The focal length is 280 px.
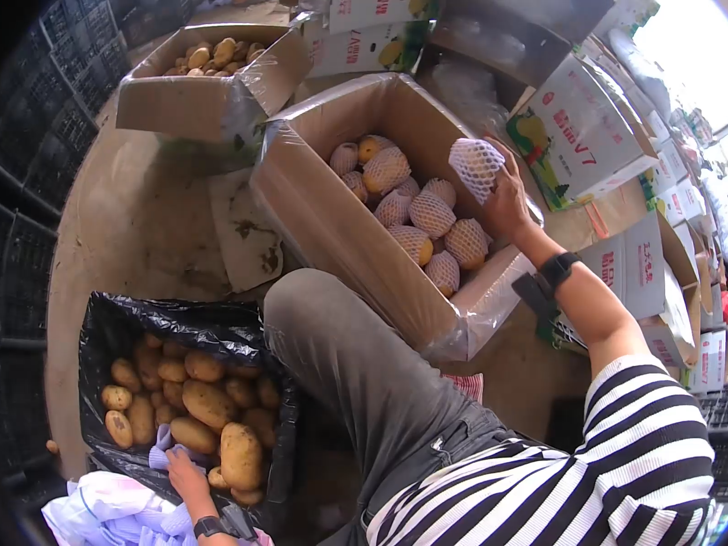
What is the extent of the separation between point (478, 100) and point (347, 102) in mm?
797

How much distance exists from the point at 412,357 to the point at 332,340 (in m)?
0.127

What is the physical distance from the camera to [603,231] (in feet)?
3.109

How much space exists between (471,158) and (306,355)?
351 mm

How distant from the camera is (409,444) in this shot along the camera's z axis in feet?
1.123

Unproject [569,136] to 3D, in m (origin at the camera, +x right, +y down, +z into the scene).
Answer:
(0.704, -0.484, 0.687)

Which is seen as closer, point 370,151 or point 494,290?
point 494,290

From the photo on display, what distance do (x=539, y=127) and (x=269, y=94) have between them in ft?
3.123

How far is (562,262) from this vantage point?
29.6 cm

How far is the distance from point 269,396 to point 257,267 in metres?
0.336

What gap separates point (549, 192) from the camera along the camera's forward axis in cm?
88.2

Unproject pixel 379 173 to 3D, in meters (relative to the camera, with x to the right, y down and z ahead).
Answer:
(0.032, -0.217, 0.580)

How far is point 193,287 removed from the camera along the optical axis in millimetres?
686

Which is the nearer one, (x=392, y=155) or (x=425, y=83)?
(x=392, y=155)

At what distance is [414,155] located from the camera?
1.002 meters

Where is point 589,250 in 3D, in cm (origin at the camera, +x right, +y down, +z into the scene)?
(69.7, -7.5, 65.9)

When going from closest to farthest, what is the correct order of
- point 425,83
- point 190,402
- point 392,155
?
point 190,402 < point 392,155 < point 425,83

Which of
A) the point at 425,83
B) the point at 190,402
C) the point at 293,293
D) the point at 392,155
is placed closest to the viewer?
the point at 293,293

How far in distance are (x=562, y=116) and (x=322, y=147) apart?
84.3cm

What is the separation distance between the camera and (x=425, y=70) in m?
0.962

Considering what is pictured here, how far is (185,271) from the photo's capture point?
67.7 cm

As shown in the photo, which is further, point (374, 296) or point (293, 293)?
point (374, 296)

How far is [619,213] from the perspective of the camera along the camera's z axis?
994 millimetres
